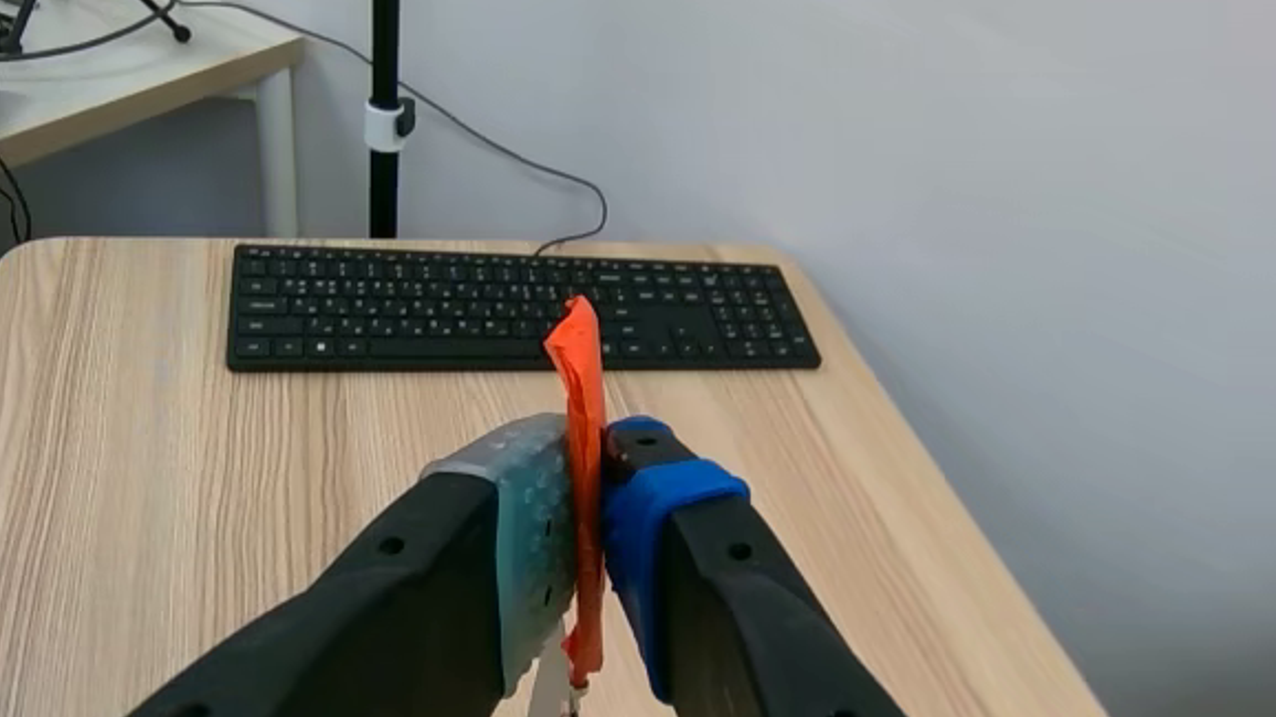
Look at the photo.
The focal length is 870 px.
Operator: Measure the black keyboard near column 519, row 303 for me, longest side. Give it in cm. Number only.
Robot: 40.6
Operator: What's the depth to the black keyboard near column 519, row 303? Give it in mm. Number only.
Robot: 613
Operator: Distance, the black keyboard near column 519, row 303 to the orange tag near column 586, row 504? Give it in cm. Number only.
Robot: 51.0
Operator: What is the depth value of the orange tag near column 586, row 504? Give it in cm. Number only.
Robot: 12.3
